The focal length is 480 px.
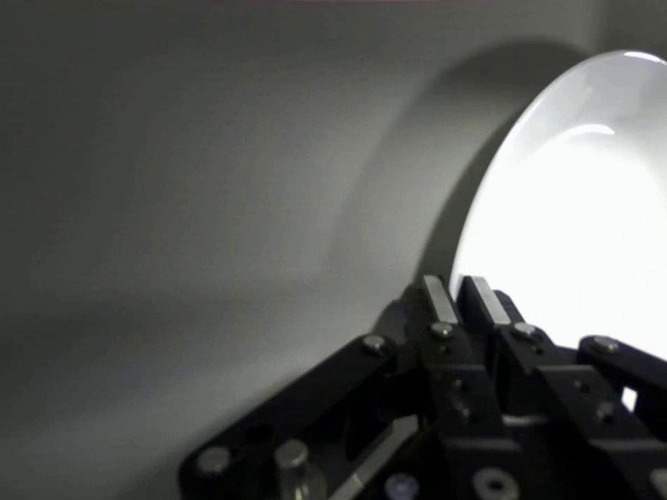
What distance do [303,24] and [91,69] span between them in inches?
2.16

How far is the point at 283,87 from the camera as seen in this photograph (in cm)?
13.2

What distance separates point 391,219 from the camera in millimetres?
160

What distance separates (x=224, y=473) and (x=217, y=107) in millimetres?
87

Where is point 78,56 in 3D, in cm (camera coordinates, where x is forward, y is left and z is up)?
(10.8, 5.6, 4.3)

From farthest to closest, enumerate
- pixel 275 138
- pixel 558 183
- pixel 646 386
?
pixel 558 183 > pixel 275 138 > pixel 646 386

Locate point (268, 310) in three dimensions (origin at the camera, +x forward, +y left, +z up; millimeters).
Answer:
(145, 19, -18)

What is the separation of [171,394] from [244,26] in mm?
101

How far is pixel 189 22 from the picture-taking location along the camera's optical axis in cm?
11.7

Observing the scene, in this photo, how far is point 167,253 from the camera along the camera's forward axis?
0.417ft

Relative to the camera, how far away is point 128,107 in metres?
0.115

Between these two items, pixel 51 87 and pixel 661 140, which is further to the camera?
pixel 661 140

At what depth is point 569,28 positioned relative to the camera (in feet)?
0.594

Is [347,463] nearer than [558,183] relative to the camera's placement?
Yes

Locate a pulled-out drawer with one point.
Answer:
(202, 173)

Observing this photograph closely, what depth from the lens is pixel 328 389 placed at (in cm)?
10.1

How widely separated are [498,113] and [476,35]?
0.029 m

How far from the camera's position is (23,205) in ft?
0.360
